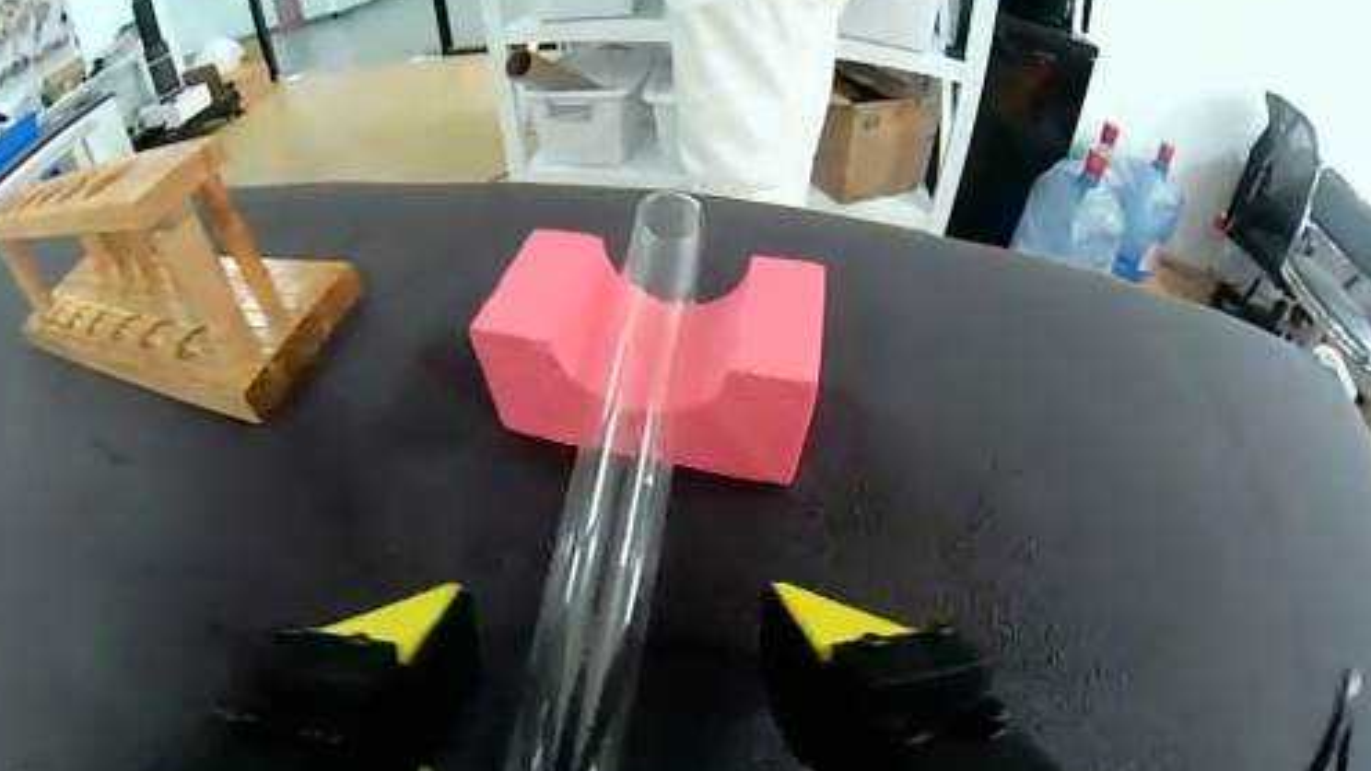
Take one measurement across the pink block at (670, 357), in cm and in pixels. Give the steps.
Real size ≈ 7.9 cm
Opposite edges: (470, 332), (818, 376)
Size in pixels = sqrt((818 - 470)^2 + (376 - 332)^2) = 351 px
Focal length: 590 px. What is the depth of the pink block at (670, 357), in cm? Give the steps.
Depth = focal length * real size / size in pixels = 590 * 7.9 / 351 = 13.3 cm
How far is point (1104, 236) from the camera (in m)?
1.008
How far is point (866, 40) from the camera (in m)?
1.031
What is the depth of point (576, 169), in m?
1.484
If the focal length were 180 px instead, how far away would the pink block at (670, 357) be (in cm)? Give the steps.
Depth = focal length * real size / size in pixels = 180 * 7.9 / 351 = 4.1 cm
